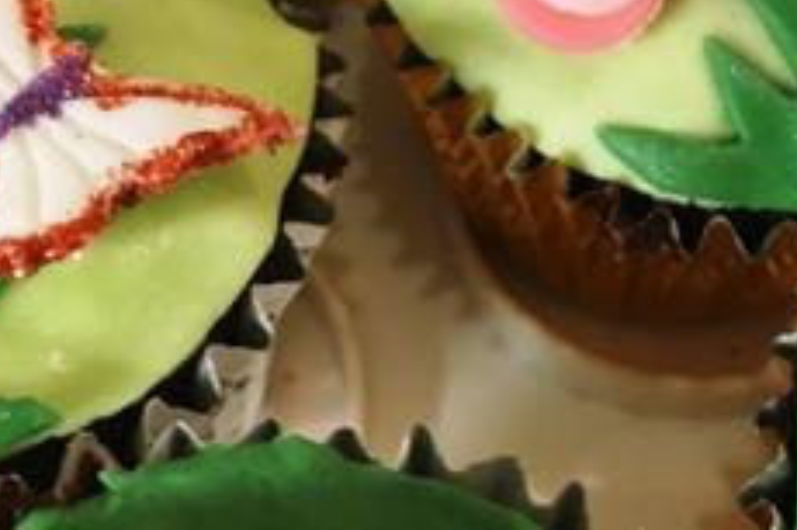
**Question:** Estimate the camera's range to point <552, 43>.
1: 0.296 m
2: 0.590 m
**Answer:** 1: 0.296 m

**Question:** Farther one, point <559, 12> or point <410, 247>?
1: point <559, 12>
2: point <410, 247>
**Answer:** 2: point <410, 247>

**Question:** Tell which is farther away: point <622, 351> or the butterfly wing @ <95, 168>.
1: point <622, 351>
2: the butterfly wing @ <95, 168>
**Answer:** 1: point <622, 351>

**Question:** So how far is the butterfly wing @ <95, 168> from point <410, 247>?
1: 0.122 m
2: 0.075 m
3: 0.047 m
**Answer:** 2: 0.075 m

